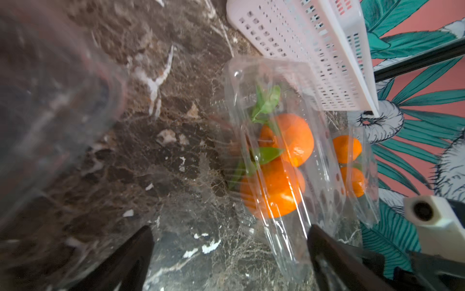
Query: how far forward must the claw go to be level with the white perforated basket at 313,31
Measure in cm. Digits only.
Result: 16.3
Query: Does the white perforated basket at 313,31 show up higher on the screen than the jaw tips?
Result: yes
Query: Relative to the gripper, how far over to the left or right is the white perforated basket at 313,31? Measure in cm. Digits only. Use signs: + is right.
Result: 10.1
